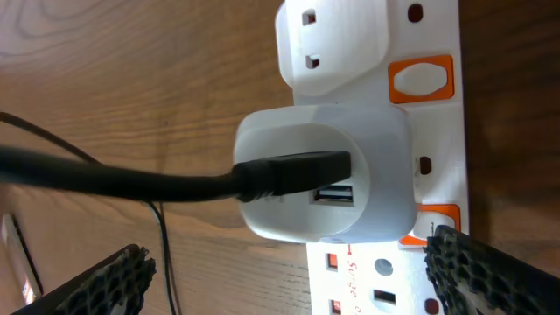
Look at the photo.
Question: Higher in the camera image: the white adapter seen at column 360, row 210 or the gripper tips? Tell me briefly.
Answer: In the camera image, the white adapter seen at column 360, row 210 appears higher than the gripper tips.

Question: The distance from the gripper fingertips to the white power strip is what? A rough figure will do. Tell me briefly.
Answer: It measures 82 millimeters.

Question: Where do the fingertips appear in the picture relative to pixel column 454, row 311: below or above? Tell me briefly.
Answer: In the picture, the fingertips are above pixel column 454, row 311.

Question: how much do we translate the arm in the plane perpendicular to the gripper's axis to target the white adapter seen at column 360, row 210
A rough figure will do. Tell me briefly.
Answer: 24 millimeters right and 23 millimeters up, roughly.

